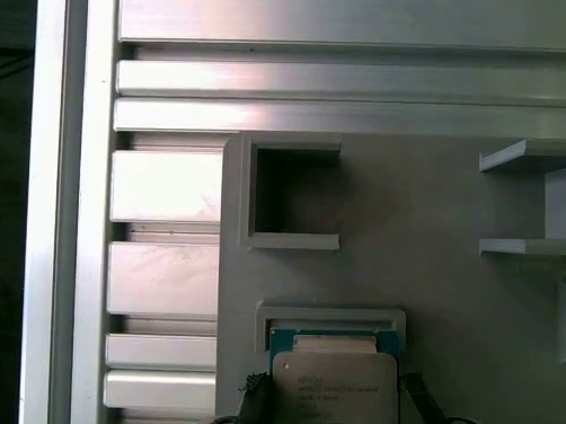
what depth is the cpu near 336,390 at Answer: 5.9in
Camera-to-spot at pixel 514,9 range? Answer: 7.5in
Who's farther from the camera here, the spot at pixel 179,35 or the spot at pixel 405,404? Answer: the spot at pixel 179,35
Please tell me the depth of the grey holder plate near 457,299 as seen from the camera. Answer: 7.1in
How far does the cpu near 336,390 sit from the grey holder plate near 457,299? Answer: 2.6in
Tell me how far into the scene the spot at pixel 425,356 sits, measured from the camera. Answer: 7.1in
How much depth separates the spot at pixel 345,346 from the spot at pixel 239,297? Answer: 1.3in
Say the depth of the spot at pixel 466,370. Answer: 7.0in
